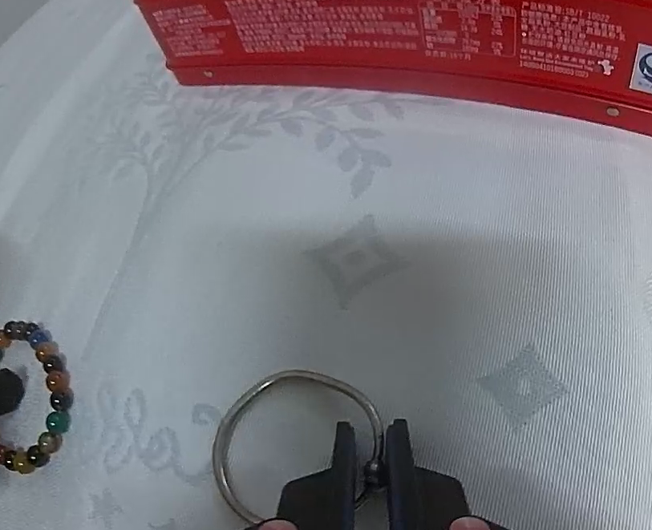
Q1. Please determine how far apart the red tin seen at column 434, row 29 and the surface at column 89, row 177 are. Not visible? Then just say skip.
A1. 6.7 inches.

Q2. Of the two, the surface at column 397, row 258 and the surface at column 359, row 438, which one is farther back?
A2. The surface at column 397, row 258.

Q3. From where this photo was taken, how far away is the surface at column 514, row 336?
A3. 5.0 inches.

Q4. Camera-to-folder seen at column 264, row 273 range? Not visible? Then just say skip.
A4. skip

